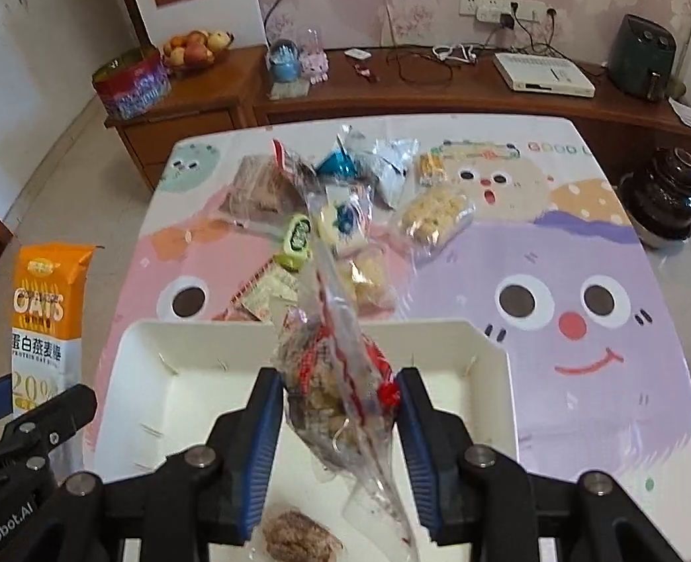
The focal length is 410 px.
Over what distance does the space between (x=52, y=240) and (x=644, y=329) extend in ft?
6.727

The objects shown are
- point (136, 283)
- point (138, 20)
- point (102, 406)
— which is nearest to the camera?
point (102, 406)

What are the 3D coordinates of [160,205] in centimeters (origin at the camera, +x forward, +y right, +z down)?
(53.3, -26.6, -10.8)

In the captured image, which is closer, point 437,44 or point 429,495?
point 429,495

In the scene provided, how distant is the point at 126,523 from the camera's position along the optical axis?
0.065m

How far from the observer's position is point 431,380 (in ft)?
1.172

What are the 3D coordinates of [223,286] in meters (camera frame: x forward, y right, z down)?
(0.442, -0.138, 0.006)

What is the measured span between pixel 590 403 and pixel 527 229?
218 mm

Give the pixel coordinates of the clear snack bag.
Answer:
(337, 381)

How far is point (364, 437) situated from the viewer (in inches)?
4.59

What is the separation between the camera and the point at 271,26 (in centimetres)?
133.1

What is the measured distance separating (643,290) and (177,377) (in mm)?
527

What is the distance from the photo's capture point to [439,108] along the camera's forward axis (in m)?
1.172

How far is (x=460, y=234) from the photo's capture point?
17.74 inches

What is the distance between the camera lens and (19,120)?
155.1cm

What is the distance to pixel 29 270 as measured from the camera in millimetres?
149

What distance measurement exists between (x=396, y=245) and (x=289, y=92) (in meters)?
1.014

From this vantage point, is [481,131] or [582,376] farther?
[481,131]

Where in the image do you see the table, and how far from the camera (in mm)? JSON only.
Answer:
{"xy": [588, 401], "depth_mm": 325}
